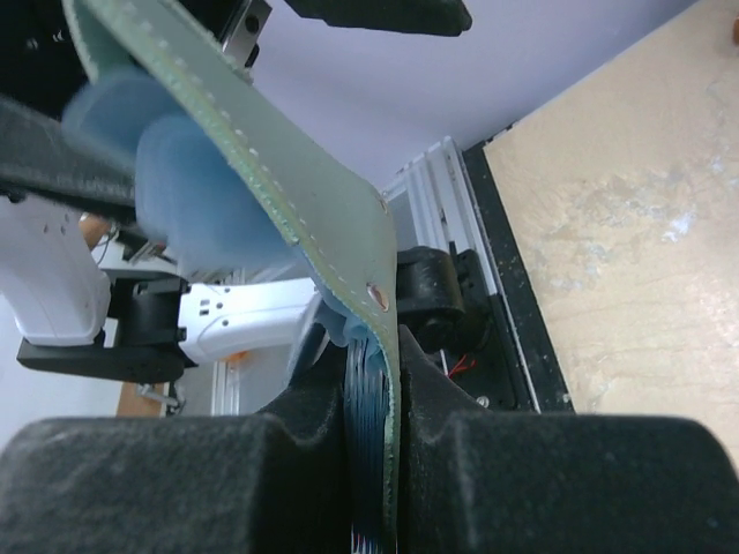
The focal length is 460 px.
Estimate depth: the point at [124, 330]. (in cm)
39.2 cm

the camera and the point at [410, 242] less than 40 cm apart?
no

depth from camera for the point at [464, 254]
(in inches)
22.1 in

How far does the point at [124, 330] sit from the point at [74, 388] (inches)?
91.7 in

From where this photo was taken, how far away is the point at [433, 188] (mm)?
650 mm

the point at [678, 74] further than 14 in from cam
yes

